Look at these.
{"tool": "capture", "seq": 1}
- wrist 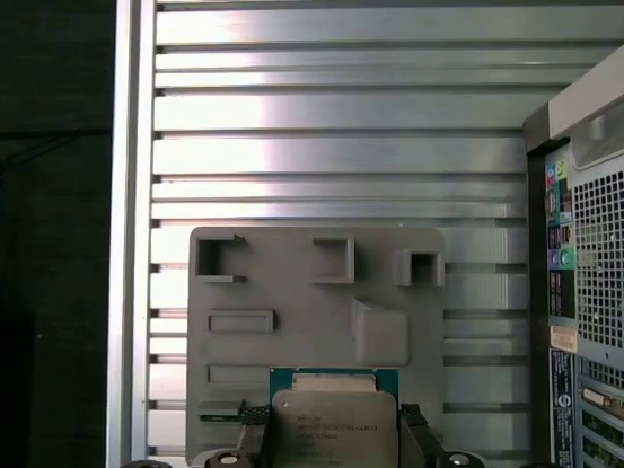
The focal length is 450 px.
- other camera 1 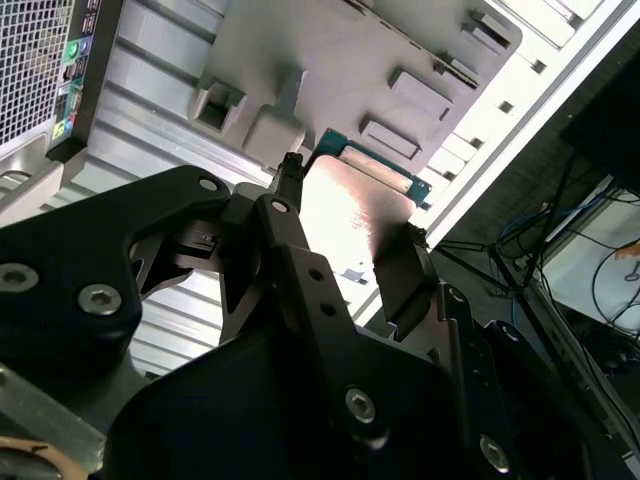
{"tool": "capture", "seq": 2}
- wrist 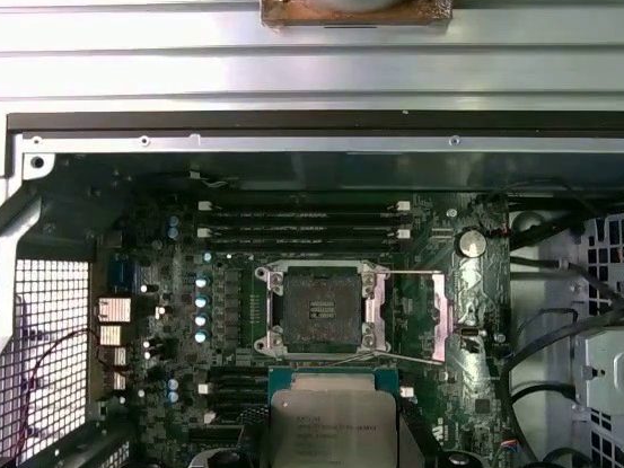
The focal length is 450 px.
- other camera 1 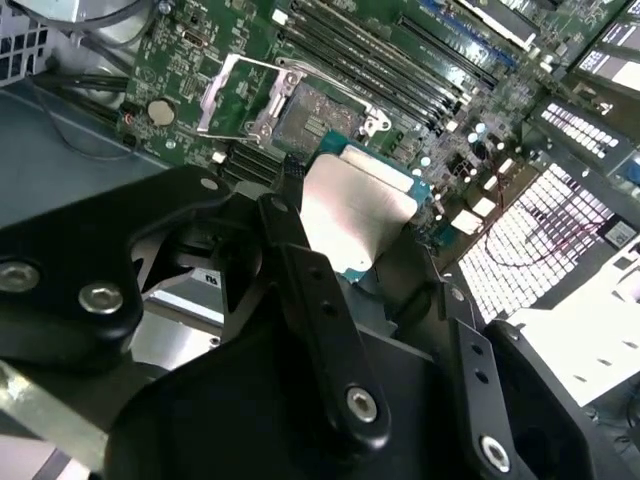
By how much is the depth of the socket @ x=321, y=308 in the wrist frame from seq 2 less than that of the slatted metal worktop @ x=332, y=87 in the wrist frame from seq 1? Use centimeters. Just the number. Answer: 6.6
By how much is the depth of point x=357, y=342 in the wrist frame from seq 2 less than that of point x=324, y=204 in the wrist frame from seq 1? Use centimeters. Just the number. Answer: 6.3
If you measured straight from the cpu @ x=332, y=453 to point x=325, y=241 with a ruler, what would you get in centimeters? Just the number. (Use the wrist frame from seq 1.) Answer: 22.8
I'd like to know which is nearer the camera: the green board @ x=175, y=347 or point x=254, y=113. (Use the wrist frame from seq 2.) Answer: point x=254, y=113
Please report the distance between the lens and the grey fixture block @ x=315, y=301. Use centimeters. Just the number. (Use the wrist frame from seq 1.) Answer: 38.1
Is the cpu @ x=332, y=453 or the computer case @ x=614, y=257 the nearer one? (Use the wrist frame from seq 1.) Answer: cpu
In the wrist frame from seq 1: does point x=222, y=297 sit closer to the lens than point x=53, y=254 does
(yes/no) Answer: Yes
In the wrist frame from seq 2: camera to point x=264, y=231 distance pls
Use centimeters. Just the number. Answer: 34.4
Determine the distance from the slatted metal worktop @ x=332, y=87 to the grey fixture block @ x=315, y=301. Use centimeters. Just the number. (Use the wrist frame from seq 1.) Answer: 19.1
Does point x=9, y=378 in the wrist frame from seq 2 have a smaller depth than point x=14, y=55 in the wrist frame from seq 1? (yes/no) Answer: Yes
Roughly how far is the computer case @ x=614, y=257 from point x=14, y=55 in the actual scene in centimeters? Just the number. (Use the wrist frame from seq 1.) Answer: 158.8
